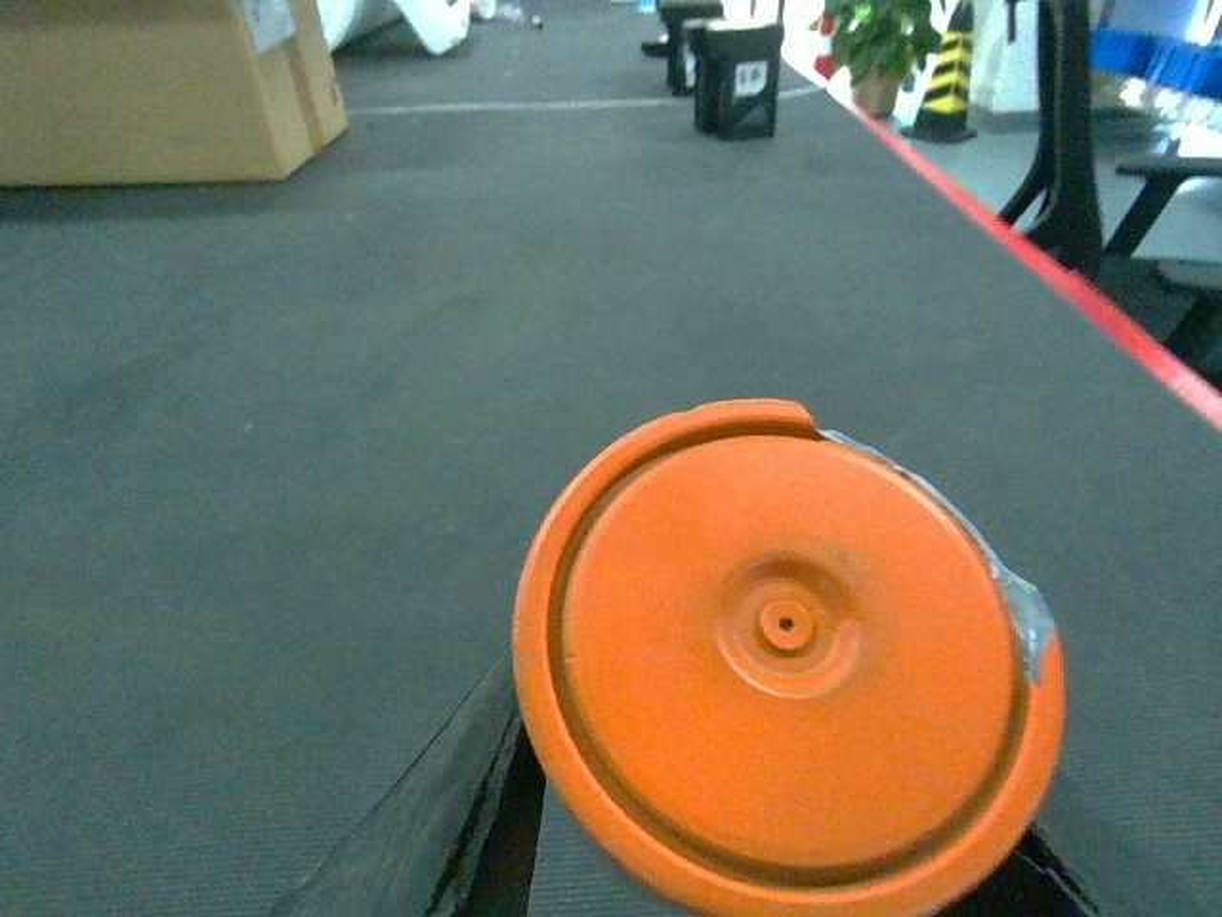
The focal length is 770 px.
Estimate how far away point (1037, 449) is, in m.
0.469
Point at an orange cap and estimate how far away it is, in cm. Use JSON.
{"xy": [787, 660], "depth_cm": 6.6}
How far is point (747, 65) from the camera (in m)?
0.975
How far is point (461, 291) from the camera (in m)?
0.673
